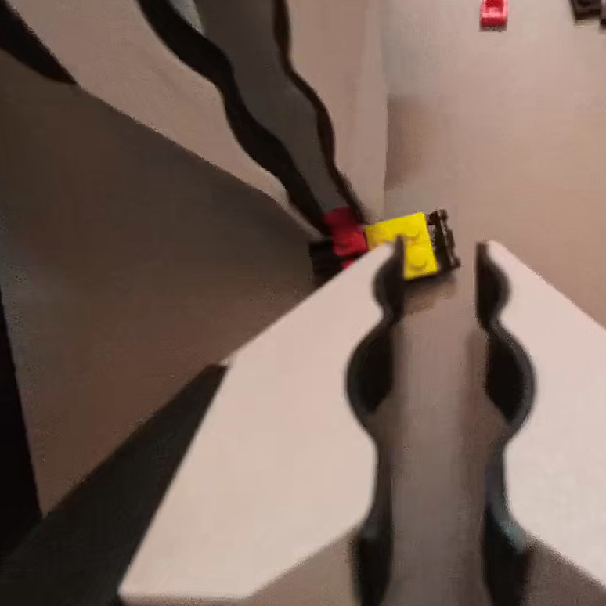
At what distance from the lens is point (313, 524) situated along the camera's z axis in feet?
0.238

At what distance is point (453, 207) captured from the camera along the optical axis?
0.561ft

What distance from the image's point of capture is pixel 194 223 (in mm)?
189

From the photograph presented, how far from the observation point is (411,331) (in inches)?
6.62

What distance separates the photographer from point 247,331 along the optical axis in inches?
7.07
